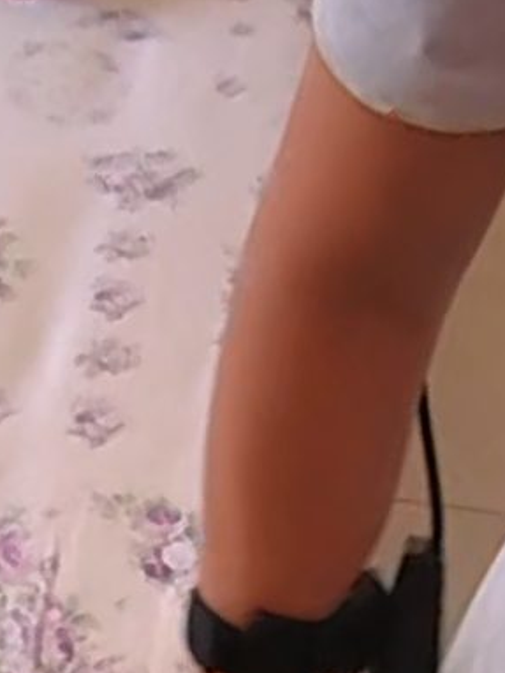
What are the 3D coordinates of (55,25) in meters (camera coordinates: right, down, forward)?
(-0.191, -0.297, 1.220)

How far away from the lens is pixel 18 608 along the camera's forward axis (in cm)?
70.3

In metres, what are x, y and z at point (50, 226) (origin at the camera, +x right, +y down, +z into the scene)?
(-0.161, -0.087, 0.989)

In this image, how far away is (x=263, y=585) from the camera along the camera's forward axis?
0.43m

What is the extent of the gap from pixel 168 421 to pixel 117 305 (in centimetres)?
12.9

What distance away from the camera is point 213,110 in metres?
1.10

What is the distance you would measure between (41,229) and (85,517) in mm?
301

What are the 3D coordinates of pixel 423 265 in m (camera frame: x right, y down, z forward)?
(0.051, -0.021, 0.388)

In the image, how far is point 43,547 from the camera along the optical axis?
0.74m

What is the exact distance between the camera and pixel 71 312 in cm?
91.1

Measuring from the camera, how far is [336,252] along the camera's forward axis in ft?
1.27

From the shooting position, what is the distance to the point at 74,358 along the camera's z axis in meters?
0.88

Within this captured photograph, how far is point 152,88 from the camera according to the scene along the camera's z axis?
1.15 m

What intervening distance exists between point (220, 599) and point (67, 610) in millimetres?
284

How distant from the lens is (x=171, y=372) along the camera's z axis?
0.86m
